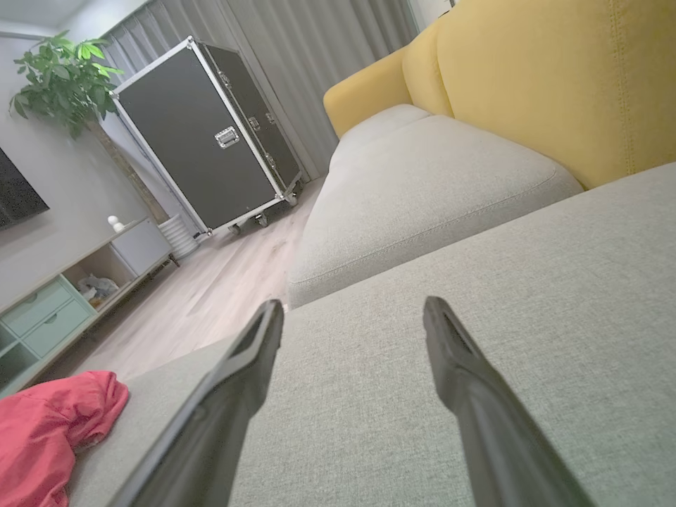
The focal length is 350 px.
1. If I'm looking through this camera, how far away is the spot at 189,364 in inches? Answer in JSON.
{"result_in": 18.7}
2. Depth to the spot at 36,183, please. In inches, please. Answer in JSON.
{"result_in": 99.5}
3. Which of the spot at 465,56 and the spot at 376,420 is the camera farther from? Answer in JSON.
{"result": "spot at 465,56"}
4. If I'm looking through this camera, how far away is the spot at 399,43 in inches? Answer in JSON.
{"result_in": 124.5}
5. Depth to the spot at 502,160, please. In inches, please. Answer in JSON.
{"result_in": 25.6}
6. what depth is the spot at 334,78 at
In inches, please. Answer in JSON.
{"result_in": 130.1}
